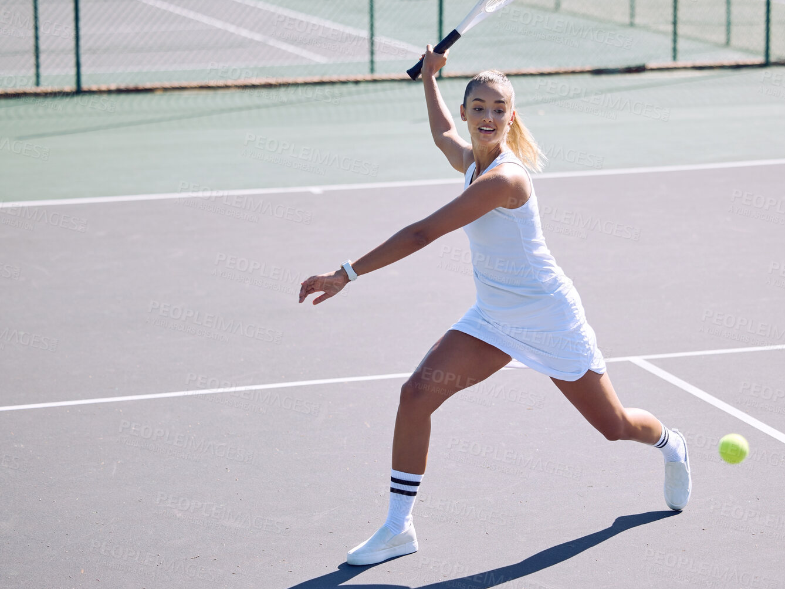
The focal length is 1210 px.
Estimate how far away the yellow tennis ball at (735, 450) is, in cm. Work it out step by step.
Edges: (718, 449), (749, 449)
Actual size ≈ 15.6 cm
Apparent size = 749 − 718 = 31 px
Depth = focal length × actual size / apparent size = 1210 × 15.6 / 31 = 608.9 cm
